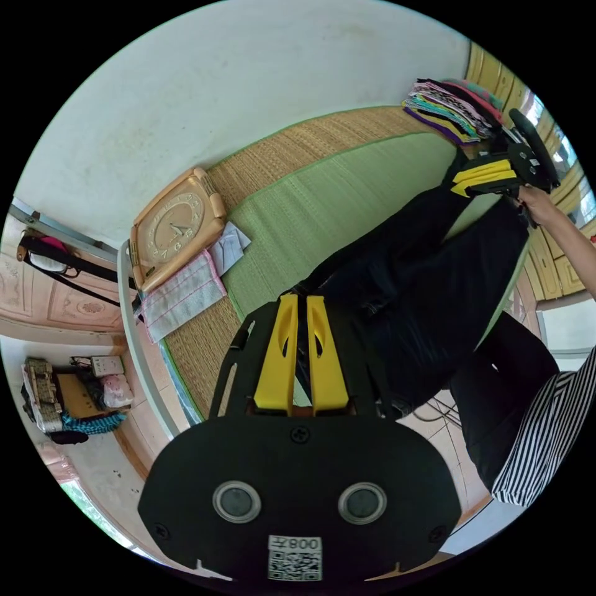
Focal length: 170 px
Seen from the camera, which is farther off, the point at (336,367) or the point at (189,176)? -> The point at (189,176) is more distant.
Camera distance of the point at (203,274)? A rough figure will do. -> Depth: 389mm.
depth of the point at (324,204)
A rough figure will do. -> Looks like 400mm.
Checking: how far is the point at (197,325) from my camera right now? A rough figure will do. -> 392mm or so.
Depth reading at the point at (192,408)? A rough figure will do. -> It's 362mm away.
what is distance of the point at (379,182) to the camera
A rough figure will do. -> Roughly 397mm from the viewpoint.
